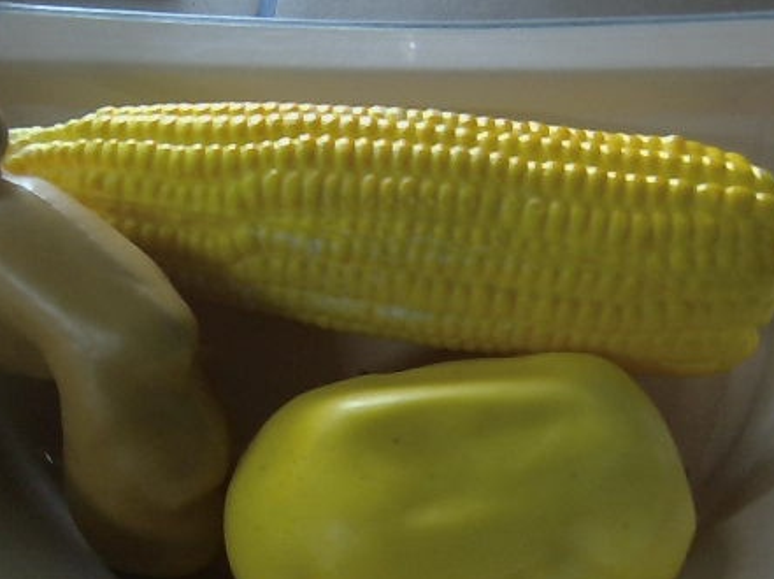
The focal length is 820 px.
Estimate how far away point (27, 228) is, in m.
0.14
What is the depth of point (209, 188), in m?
0.15
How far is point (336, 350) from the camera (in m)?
0.18
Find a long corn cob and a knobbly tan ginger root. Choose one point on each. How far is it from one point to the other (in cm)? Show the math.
Long corn cob: at (487, 235), depth ~ 15.0 cm
Knobbly tan ginger root: at (30, 285), depth ~ 13.6 cm
Gap across the image ~ 7.9 cm
Depth gap = 15.0 - 13.6 = 1.4 cm
Total distance = sqrt(gap across the image**2 + depth gap**2) = sqrt(7.9**2 + 1.4**2) = 8.0 cm
